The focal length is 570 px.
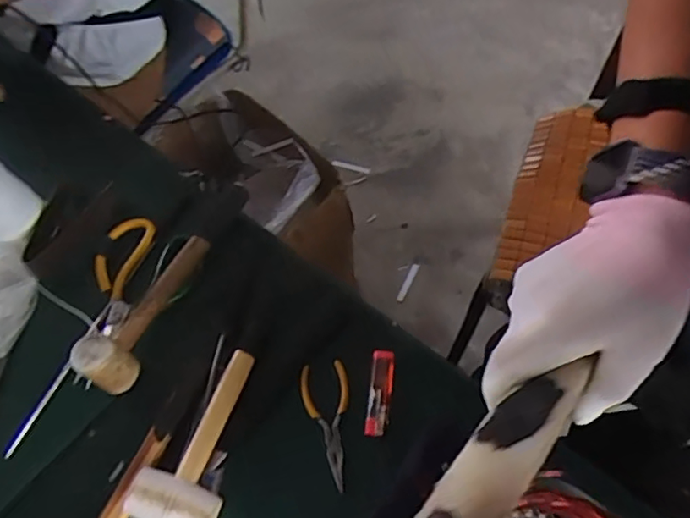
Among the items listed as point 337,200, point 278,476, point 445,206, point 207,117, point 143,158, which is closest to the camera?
point 278,476

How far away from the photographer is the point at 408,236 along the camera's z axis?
1543 mm

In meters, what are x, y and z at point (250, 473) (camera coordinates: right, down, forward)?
(-0.091, 0.206, 0.548)

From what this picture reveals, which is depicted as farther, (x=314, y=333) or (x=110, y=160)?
(x=110, y=160)

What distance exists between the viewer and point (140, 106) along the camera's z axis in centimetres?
117.9

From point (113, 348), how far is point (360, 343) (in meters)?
0.245

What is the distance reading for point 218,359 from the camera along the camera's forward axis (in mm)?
596

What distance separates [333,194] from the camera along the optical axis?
1.065 meters

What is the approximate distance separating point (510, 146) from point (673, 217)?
1.532 metres

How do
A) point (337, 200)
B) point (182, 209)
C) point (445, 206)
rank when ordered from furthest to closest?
point (445, 206), point (337, 200), point (182, 209)

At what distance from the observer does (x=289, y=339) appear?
1.955 ft

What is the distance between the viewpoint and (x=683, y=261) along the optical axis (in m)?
0.319

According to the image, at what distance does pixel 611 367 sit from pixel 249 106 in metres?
0.990

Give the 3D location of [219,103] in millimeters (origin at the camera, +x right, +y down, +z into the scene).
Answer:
(-269, -333, 1223)

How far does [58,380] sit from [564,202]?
741 millimetres

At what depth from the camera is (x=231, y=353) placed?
0.588 metres

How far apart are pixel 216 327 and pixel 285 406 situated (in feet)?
0.375

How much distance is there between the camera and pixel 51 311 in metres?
0.627

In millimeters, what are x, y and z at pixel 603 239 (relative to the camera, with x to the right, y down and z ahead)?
(151, -12, 334)

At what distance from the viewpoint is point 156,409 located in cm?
58.3

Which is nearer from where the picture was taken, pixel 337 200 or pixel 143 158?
pixel 143 158

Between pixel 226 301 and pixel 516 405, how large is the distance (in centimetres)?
39.5

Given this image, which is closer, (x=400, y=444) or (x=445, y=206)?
(x=400, y=444)
